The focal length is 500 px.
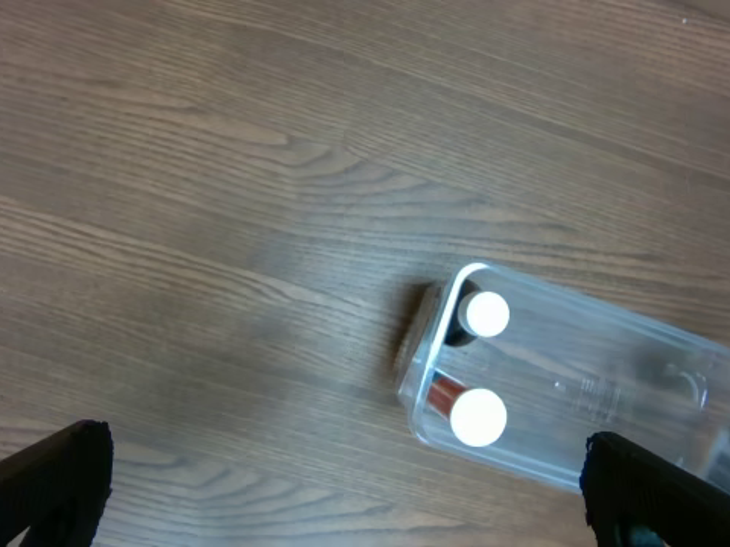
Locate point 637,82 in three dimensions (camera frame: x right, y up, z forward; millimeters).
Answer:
(266, 186, 489)

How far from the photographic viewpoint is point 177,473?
39.1cm

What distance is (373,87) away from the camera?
0.44m

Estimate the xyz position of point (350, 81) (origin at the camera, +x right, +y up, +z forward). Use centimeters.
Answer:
(-1.3, 17.1, 43.8)

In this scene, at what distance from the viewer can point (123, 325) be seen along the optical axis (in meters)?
0.39

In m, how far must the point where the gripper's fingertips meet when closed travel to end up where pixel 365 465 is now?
0.35

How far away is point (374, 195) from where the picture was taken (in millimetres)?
435

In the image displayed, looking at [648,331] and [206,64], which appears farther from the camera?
[648,331]

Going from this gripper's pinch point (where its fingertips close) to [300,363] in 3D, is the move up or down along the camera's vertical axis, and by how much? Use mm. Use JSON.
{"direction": "down", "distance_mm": 42}

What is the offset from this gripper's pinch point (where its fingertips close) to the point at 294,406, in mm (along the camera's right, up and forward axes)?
(-55, -77, 316)

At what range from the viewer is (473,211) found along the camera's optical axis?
0.45 meters

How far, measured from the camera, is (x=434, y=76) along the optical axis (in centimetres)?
45.2

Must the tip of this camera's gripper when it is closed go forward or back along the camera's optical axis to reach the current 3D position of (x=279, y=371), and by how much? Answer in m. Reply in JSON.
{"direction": "forward", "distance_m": 0.316}

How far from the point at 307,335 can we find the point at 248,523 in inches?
6.35

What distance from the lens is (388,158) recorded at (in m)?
0.44

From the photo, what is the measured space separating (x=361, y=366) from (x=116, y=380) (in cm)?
19.9

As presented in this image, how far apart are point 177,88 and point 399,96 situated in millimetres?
192

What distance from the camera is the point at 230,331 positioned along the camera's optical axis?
405 millimetres

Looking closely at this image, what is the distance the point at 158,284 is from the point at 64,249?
7.9 cm

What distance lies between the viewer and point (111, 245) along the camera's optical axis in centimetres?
39.3

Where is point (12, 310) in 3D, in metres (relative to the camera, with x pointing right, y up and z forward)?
(-0.278, -0.029, 0.377)

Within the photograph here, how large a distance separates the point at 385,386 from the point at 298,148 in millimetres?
219

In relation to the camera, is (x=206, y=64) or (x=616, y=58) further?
(x=616, y=58)

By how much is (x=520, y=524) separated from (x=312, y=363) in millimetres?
236

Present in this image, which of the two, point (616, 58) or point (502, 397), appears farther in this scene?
point (616, 58)
